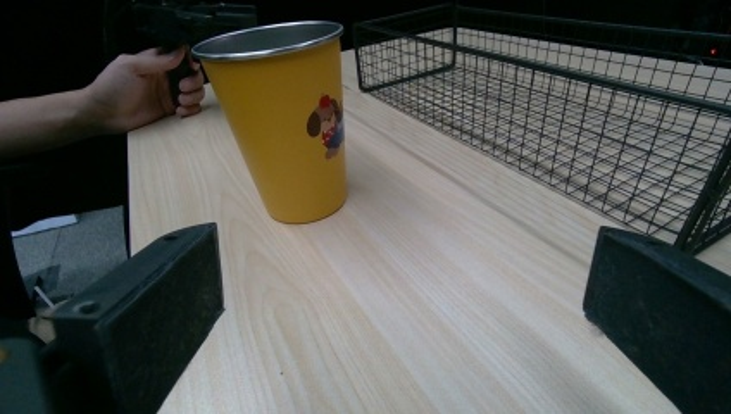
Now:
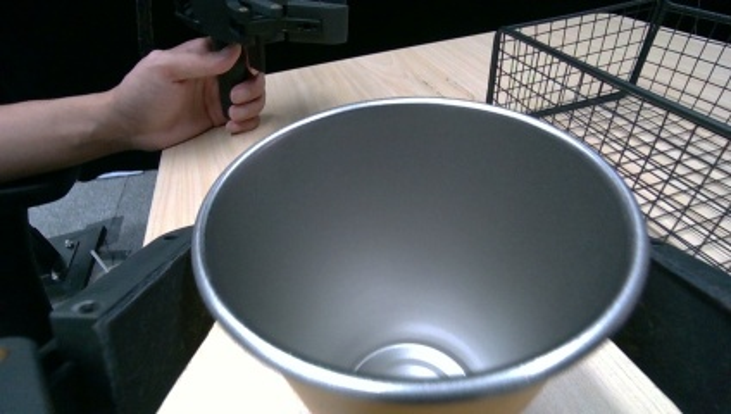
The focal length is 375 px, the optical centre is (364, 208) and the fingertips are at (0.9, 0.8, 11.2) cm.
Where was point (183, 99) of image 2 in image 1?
[143, 90]
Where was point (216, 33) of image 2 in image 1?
[170, 36]
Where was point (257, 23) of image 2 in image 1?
[198, 26]
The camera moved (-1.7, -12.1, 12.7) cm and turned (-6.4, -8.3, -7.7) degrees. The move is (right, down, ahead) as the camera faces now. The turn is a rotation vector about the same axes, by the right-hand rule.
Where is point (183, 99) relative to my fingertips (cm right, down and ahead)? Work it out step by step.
In image 1: (143, 90)
Lens distortion: small
Without the rotation = (143, 90) rotated by (6.4, 8.3, 7.7) degrees = (222, 27)
Shift in y = 27 - 99 = -72 px
Pixels from centre = 27 - 208 = -181 px
Depth = (focal length * move down - pixels from centre * move ahead) / shift = (375 * (-12.1) - (-181) * 12.7) / (-72) = (-4537.5 - (-2298.7)) / (-72) = -2238.8 / (-72) = 31.1 cm
Right of the camera = (x - centre x) * depth / focal length = (183 - 364) * 31.1 / 375 = -15.0 cm
Down from the camera = (y - centre y) * depth / focal length = (99 - 208) * 31.1 / 375 = -9.0 cm
Offset = (right, down, depth) - fingertips = (-15.0, -9.0, 31.1) - (0.9, 0.8, 11.2) = (-15.9, -9.8, 19.9) cm
Would the fingertips close on that exact spot? no
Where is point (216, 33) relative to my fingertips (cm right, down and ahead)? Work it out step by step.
In image 1: (170, 36)
Lens distortion: small
Without the rotation = (170, 36) rotated by (6.4, 8.3, 7.7) degrees = (252, -27)
Shift in y = -27 - 33 = -60 px
Pixels from centre = -27 - 208 = -235 px
Depth = (focal length * move down - pixels from centre * move ahead) / shift = (375 * (-12.1) - (-235) * 12.7) / (-60) = (-4537.5 - (-2984.5)) / (-60) = -1553 / (-60) = 25.9 cm
Right of the camera = (x - centre x) * depth / focal length = (216 - 364) * 25.9 / 375 = -10.2 cm
Down from the camera = (y - centre y) * depth / focal length = (33 - 208) * 25.9 / 375 = -12.1 cm
Offset = (right, down, depth) - fingertips = (-10.2, -12.1, 25.9) - (0.9, 0.8, 11.2) = (-11.1, -12.9, 14.7) cm
Would the fingertips close on that exact spot? no
